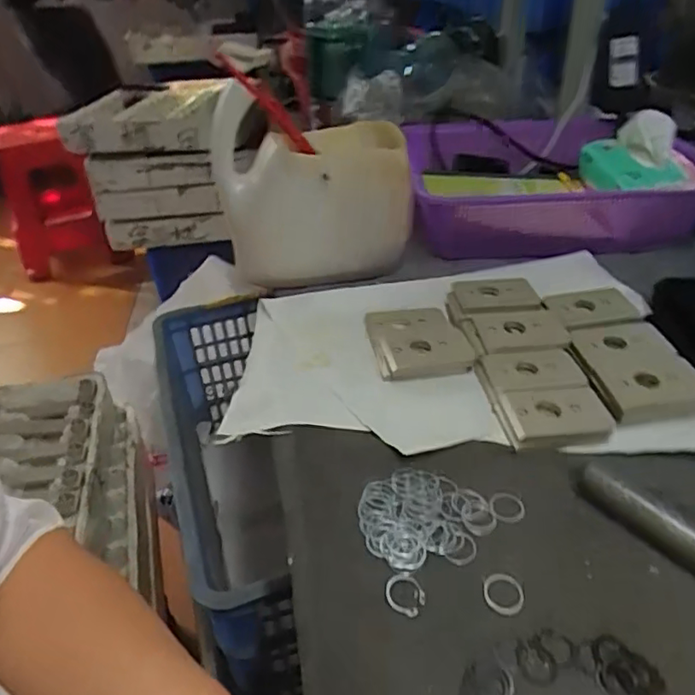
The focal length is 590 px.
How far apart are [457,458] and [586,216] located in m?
0.35

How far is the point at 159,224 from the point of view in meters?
1.65

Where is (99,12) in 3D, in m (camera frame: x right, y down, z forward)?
(-0.968, -1.307, 2.294)

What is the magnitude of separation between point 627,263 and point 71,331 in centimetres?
183.8

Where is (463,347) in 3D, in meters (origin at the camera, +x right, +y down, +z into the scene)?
(0.103, 0.000, 0.522)

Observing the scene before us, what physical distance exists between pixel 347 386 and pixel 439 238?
24.3cm

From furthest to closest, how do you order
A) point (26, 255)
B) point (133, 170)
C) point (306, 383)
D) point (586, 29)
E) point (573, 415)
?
point (26, 255) → point (133, 170) → point (586, 29) → point (306, 383) → point (573, 415)

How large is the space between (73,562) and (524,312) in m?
0.41

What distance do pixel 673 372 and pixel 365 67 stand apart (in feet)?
2.41

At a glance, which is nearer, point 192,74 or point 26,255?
point 192,74

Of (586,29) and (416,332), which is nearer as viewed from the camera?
(416,332)

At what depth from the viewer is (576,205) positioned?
62.4 cm

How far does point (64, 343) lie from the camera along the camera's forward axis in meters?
2.04

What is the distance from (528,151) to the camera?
0.79 m

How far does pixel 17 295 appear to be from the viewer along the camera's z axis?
2002 millimetres

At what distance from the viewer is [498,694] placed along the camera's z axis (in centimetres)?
30.6

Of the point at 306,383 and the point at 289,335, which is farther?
the point at 289,335

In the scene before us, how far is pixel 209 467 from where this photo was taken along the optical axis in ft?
3.11

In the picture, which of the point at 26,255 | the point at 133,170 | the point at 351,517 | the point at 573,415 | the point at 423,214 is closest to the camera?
the point at 351,517

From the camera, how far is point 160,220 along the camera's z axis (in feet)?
5.42

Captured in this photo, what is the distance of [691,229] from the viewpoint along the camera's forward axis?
643 mm

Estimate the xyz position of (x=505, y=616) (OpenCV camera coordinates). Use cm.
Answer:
(9.2, 15.5, 34.0)

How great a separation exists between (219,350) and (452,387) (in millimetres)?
480
